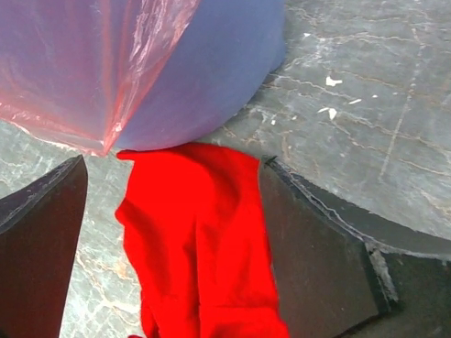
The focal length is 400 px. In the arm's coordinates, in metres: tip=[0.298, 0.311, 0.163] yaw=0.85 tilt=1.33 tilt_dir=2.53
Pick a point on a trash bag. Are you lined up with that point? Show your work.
Trash bag: pixel (14, 9)
Spot straight below the gripper: (253, 221)
Error right in the picture ~ -0.021 m
Error up in the picture ~ 0.030 m
Picture right, in the arm's axes = (cos(yaw), sin(yaw)) = (cos(0.85), sin(0.85)) = (0.660, 0.751)
Picture up, in the arm's axes = (-sin(yaw), cos(yaw)) = (-0.751, 0.660)
Move = error right * picture right + error up * picture up = -0.021 * (0.660, 0.751) + 0.030 * (-0.751, 0.660) = (-0.036, 0.004) m
Target = tip + move = (0.298, 0.311) + (-0.036, 0.004) = (0.262, 0.315) m
Distance to move = sqrt((-0.036)**2 + 0.004**2) = 0.036 m
Lined up (within 0.02 m)? 0.036 >= 0.02, so no
